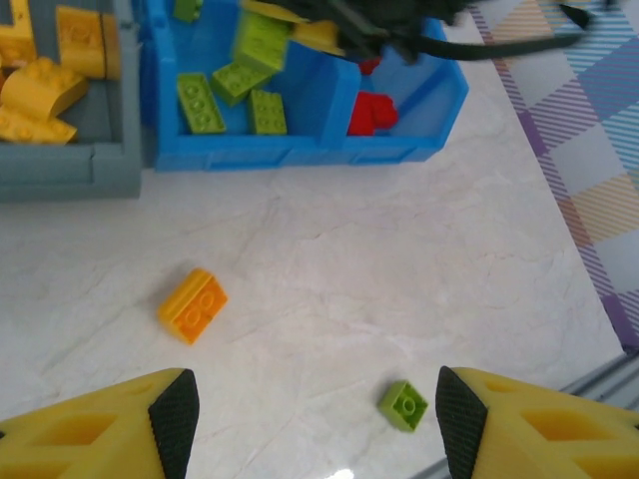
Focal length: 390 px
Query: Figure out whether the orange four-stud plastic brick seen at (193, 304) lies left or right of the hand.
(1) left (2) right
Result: (1) left
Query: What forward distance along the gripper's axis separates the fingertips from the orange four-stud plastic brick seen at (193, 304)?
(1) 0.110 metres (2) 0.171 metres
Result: (2) 0.171 metres
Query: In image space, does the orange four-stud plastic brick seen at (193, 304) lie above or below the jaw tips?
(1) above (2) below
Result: (1) above
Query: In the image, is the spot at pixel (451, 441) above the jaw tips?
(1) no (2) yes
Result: (1) no
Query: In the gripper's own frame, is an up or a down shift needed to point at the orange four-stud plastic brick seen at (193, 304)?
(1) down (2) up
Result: (1) down
